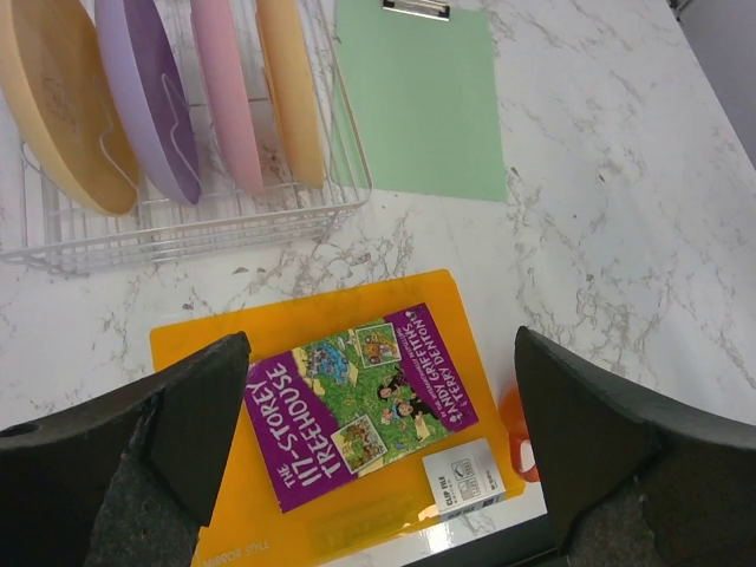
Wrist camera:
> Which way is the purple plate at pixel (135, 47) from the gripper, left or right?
left
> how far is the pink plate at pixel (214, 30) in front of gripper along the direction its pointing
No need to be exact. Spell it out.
twenty-six centimetres
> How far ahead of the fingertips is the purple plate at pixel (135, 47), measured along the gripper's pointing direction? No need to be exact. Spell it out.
twenty-four centimetres
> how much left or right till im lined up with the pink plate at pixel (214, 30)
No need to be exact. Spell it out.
left twelve centimetres
